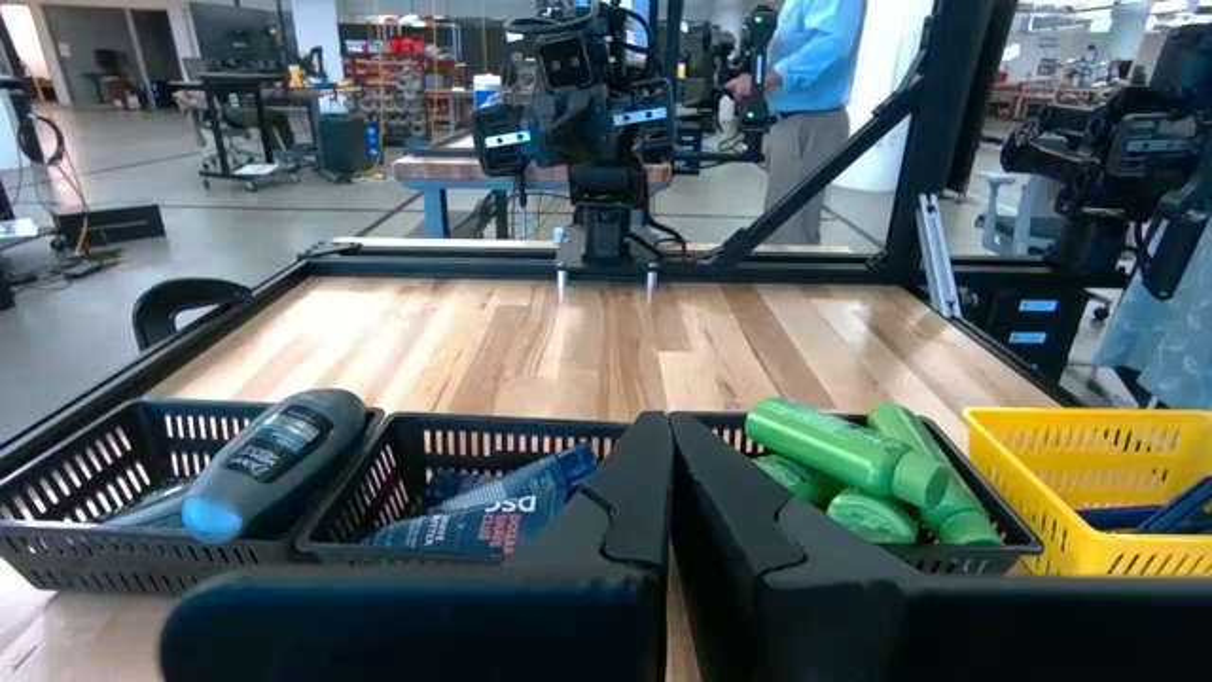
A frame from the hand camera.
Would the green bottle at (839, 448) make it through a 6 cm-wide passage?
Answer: Yes
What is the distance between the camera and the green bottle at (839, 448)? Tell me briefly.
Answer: Somewhere near 29.6 cm.
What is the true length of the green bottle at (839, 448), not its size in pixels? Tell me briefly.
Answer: I'd say 10.0 cm.
